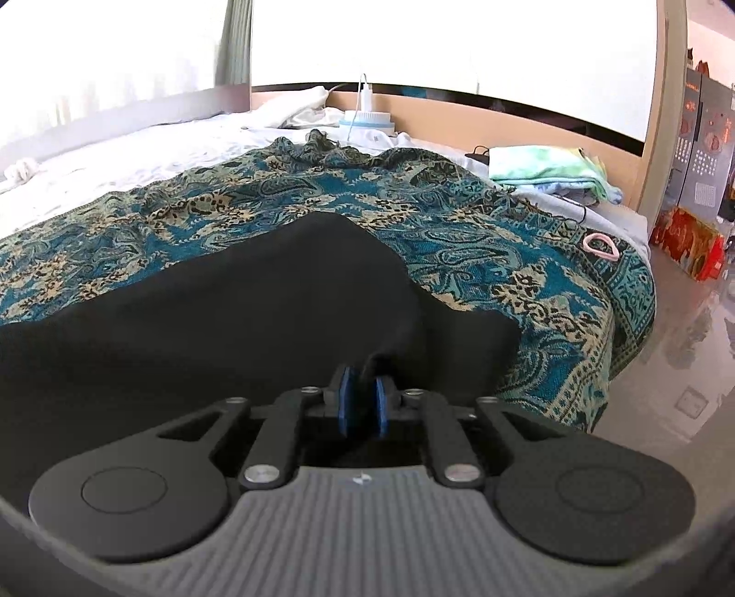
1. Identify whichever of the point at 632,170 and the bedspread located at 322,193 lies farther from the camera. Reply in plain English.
The point at 632,170 sits farther back.
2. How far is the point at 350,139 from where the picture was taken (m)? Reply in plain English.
0.687 meters, roughly.
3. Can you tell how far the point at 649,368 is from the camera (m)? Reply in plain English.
It's 0.923 meters away.
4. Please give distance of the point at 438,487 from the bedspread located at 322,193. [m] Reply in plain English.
~0.372 meters
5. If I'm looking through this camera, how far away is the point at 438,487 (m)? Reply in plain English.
Maybe 0.053 meters.
